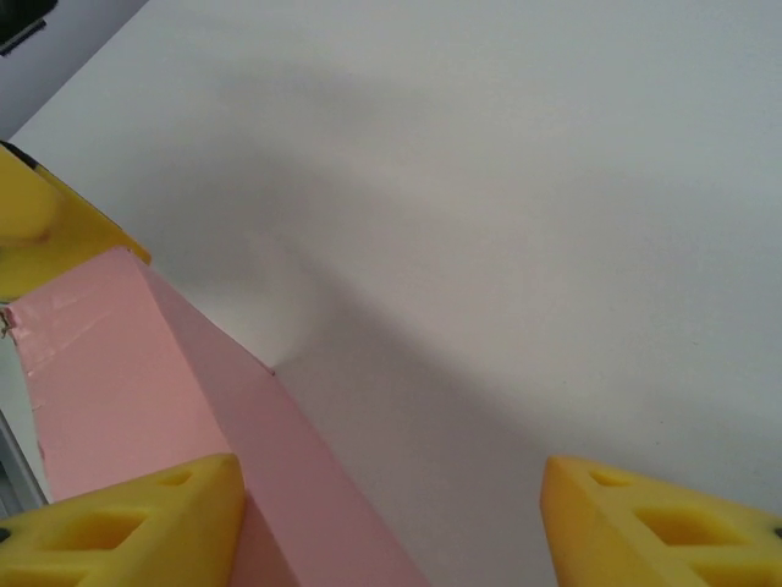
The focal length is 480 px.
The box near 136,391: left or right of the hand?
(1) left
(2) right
1
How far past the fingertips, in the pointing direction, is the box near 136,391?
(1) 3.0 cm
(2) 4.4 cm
1
